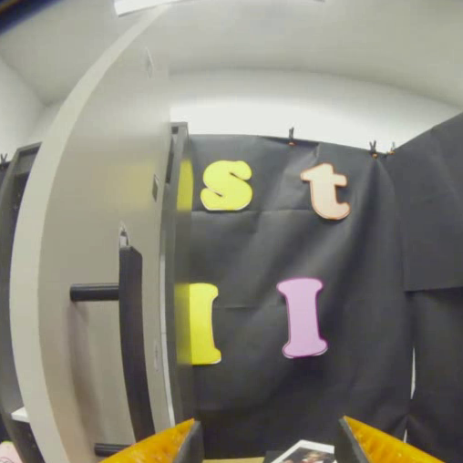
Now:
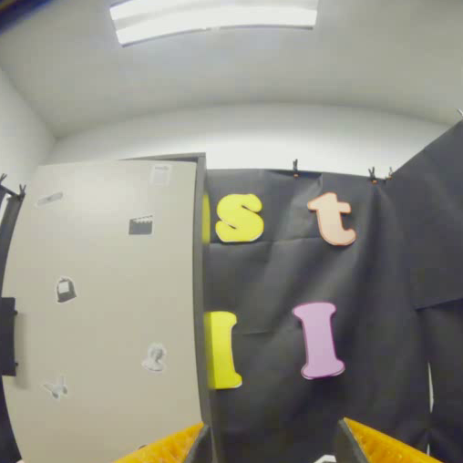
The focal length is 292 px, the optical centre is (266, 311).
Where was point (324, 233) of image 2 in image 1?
[316, 206]
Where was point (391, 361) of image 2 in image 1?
[375, 344]
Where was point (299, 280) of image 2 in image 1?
[286, 253]
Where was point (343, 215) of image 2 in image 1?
[338, 188]
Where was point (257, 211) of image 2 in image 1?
[246, 179]
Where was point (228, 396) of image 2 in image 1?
[205, 373]
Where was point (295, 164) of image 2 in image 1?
[291, 132]
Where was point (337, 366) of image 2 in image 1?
[320, 346]
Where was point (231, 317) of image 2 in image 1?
[213, 290]
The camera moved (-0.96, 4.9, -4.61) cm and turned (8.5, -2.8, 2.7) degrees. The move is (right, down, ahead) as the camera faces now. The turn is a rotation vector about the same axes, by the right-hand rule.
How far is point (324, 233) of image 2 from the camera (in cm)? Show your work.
In image 1: (316, 206)
Lens distortion: too large to triangulate
Depth ≈ 107.0 cm
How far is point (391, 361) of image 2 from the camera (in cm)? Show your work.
In image 1: (375, 344)
Lens distortion: too large to triangulate
Depth ≈ 97.4 cm
